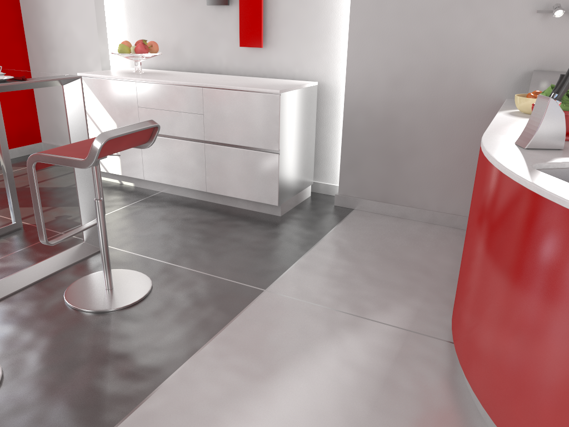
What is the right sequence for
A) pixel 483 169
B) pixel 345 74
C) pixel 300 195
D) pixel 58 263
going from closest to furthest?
pixel 483 169
pixel 58 263
pixel 345 74
pixel 300 195

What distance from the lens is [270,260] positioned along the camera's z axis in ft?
9.33

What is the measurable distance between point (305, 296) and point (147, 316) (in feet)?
2.53

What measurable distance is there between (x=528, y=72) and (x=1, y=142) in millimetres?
3169

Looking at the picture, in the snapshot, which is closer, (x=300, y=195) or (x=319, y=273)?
(x=319, y=273)

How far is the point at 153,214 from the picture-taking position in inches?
137

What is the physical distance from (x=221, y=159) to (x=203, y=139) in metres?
0.20

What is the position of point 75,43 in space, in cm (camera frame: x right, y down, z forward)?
(-188, -153, 443)

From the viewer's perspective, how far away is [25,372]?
1898 mm

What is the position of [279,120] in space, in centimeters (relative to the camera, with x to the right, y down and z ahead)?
(-3, -61, 321)

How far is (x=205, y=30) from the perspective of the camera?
403cm

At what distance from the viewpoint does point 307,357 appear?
6.63ft

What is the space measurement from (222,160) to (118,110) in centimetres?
99

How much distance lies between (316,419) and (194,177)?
2339 millimetres

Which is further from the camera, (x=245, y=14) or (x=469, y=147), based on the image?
(x=245, y=14)

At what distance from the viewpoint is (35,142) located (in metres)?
4.99

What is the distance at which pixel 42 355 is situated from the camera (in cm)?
200

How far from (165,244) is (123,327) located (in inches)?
34.8

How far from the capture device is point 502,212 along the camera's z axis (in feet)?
4.97

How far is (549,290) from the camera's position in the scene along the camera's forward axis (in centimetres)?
131

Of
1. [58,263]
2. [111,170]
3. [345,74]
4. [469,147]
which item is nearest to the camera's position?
[58,263]

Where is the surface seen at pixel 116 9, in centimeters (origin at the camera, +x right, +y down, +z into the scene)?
(-149, -181, 437)

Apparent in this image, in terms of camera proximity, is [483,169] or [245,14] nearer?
[483,169]
